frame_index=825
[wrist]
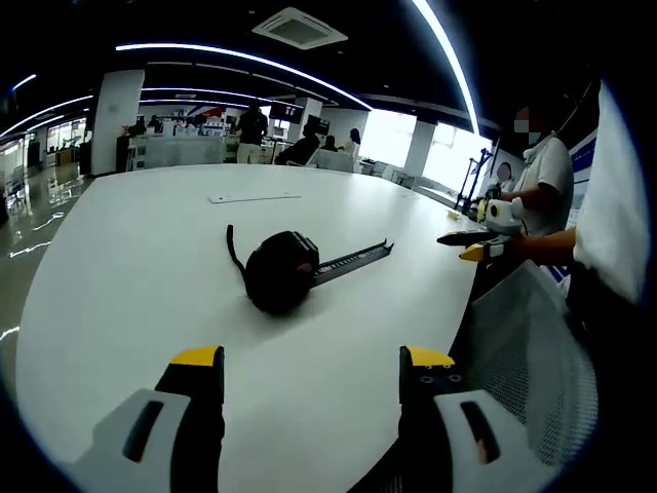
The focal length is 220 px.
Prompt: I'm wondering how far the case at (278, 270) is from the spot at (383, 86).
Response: Approximately 6.016 meters.

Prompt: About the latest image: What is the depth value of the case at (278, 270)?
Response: Roughly 0.221 meters.

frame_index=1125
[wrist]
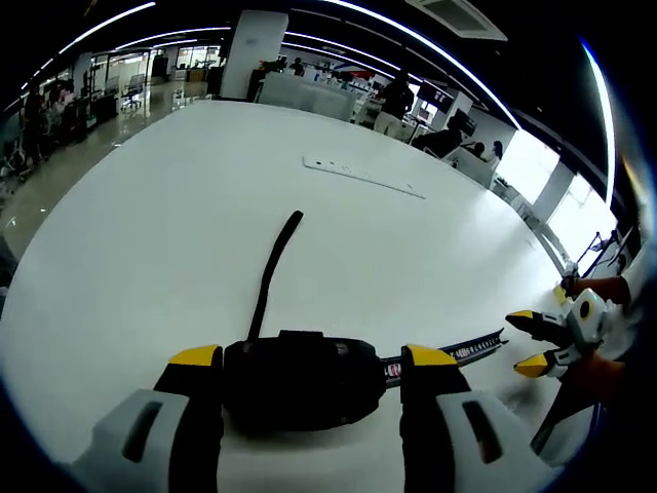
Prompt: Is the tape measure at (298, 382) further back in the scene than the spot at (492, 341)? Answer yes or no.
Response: No.

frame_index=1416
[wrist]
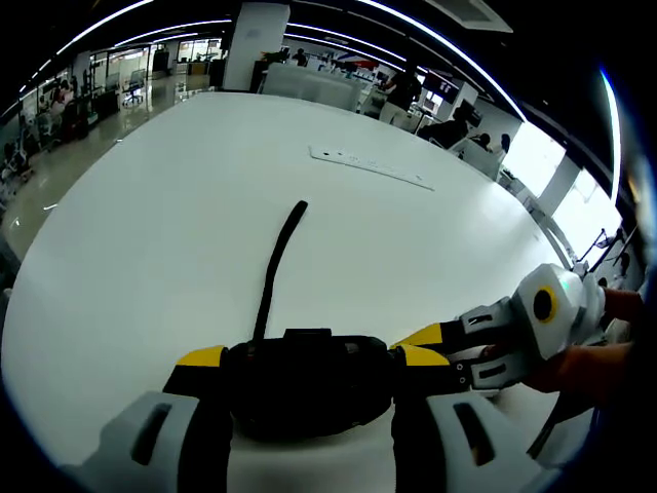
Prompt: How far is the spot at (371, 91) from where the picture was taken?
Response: The spot at (371, 91) sits about 2.539 meters away.

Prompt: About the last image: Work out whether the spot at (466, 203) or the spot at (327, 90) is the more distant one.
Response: The spot at (327, 90) is deeper.

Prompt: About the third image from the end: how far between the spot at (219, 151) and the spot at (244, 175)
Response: Around 0.365 meters.

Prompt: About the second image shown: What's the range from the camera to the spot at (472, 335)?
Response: Approximately 0.218 meters.

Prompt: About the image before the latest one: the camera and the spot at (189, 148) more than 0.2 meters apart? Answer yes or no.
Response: Yes.

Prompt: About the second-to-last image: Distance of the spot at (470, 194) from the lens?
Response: Roughly 0.754 meters.

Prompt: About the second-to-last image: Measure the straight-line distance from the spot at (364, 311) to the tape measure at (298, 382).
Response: Roughly 0.136 meters in a straight line.

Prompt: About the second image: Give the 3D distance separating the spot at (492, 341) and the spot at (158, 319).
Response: I get 0.372 meters.

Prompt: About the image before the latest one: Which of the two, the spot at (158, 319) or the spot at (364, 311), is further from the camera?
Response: the spot at (364, 311)

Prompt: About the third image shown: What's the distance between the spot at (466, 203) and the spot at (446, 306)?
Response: ~0.420 meters

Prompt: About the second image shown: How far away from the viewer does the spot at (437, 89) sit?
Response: 2.412 meters, roughly.

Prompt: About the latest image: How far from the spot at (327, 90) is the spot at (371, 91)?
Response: roughly 2.538 meters

